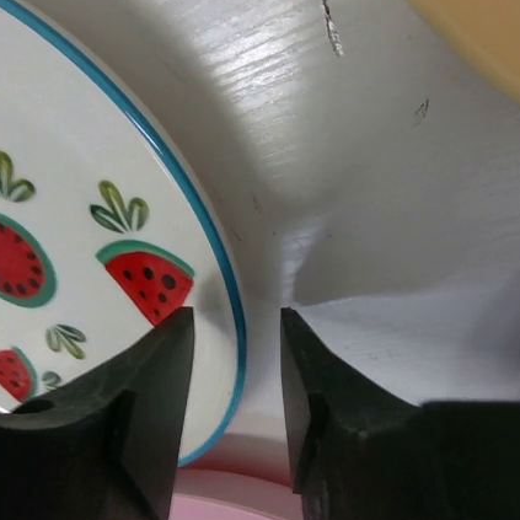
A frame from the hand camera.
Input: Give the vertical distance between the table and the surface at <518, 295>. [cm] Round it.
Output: About 0cm
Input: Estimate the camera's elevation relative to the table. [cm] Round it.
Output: About 12cm
